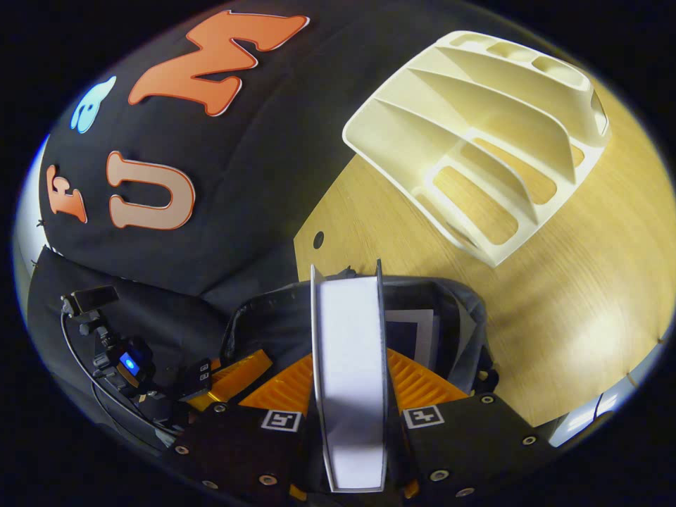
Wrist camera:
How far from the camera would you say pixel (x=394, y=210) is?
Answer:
It's 422 millimetres away.
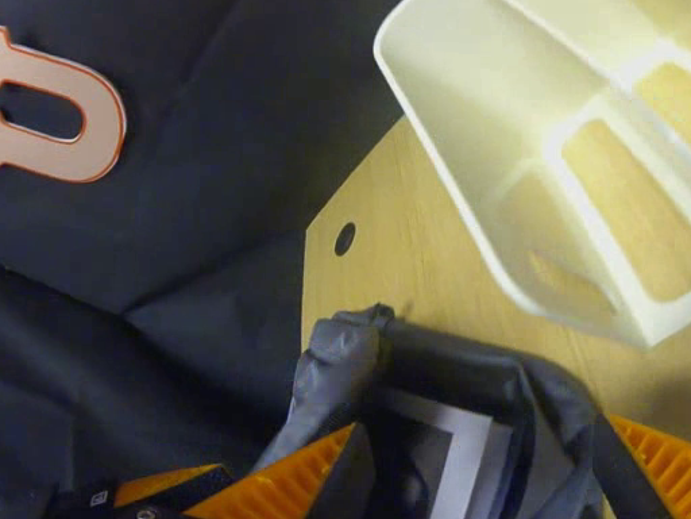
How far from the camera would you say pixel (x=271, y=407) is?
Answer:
It's 966 millimetres away.
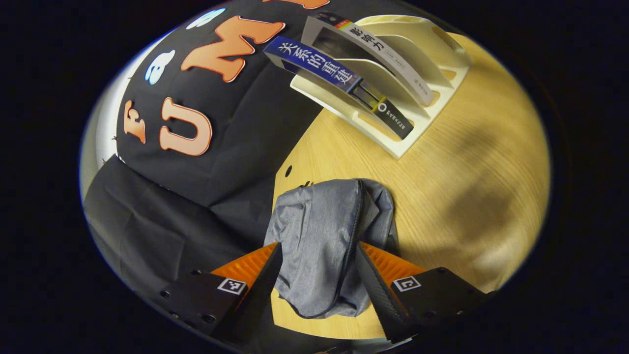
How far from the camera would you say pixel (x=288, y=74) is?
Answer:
It's 461 millimetres away.
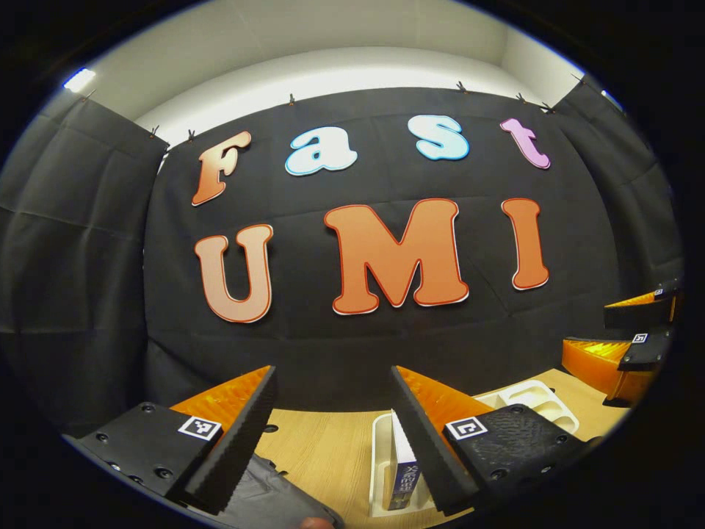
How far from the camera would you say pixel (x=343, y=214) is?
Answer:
It's 619 millimetres away.
